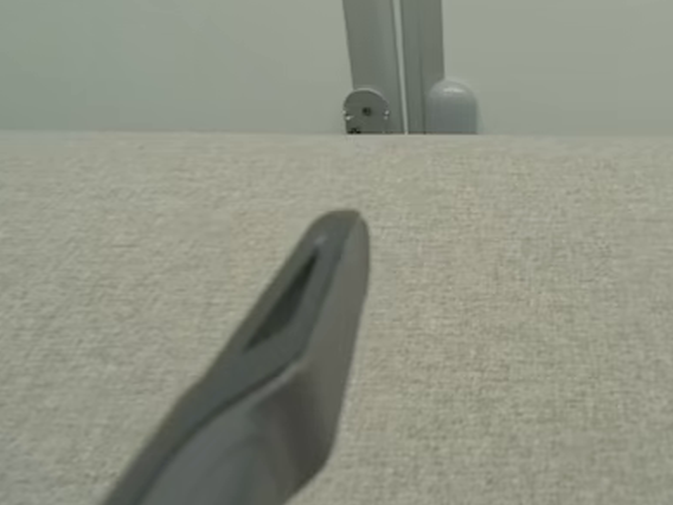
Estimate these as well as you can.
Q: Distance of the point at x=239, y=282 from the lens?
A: 29.0 cm.
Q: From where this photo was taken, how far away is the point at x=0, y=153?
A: 39.3 cm.
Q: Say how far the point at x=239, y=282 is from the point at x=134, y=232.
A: 5.4 cm.
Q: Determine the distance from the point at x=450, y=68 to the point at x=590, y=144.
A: 30.8 cm.
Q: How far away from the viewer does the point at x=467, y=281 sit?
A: 28.0 cm.
